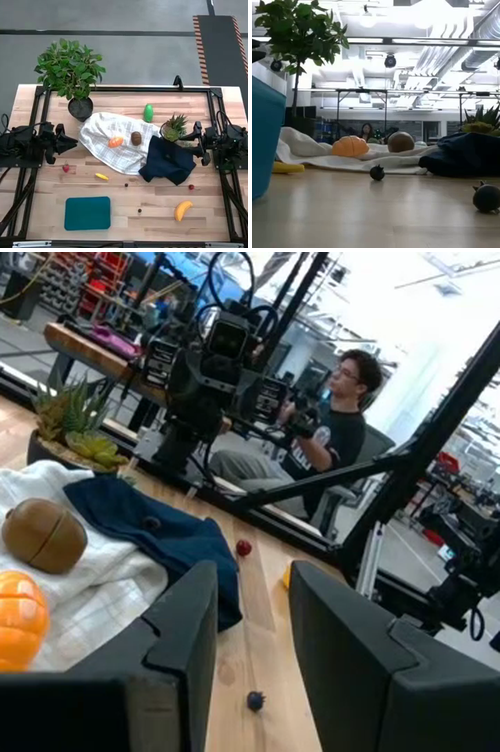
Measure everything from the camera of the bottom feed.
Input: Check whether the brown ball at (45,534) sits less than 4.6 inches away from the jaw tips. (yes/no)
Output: no
